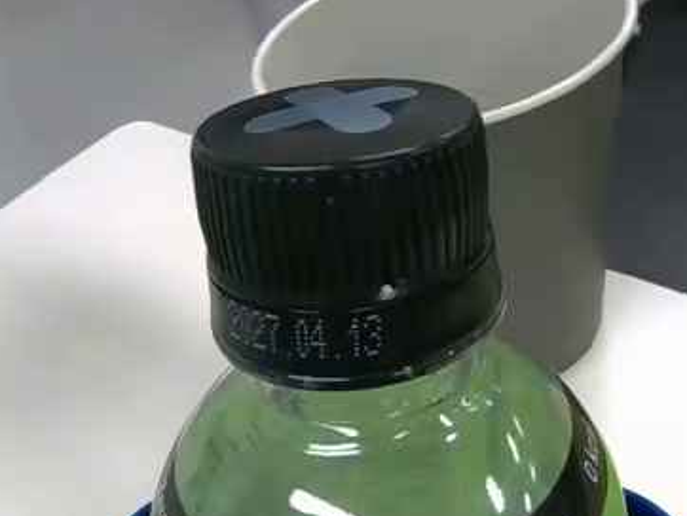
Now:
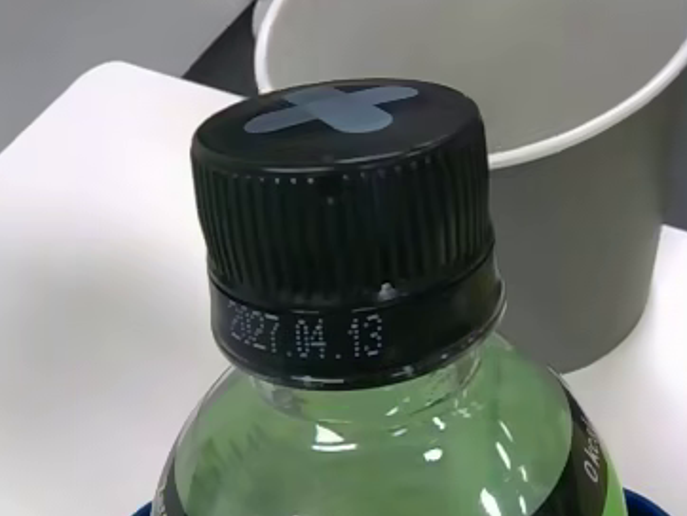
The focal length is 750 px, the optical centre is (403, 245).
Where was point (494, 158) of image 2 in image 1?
hidden
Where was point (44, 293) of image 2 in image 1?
[47, 306]
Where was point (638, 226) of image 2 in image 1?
[577, 232]
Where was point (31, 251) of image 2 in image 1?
[41, 271]
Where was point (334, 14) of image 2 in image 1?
[332, 48]
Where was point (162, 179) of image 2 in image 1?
[170, 217]
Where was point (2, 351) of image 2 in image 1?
out of view
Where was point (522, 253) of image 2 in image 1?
hidden
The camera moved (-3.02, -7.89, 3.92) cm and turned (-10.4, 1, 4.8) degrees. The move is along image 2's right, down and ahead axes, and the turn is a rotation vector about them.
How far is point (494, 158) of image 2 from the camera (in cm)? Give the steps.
Same point in image 1: hidden, so can't triangulate
Depth ≈ 27.4 cm
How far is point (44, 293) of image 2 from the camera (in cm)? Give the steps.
Same point in image 1: (47, 306)
Lens distortion: small
With the camera's turn undone = (47, 306) rotated by (10.4, -1, -4.8) degrees = (32, 200)
Disparity in y = 200 − 293 = -93 px
Pixels from centre = 200 − 245 = -45 px
Depth = (focal length × move down − pixels from centre × move ahead) ÷ disparity = (750 × (-7.89) − (-45) × 3.92) ÷ (-93) = (-5917.5 − (-176.4)) ÷ (-93) = -5741.1 ÷ (-93) = 61.7 cm
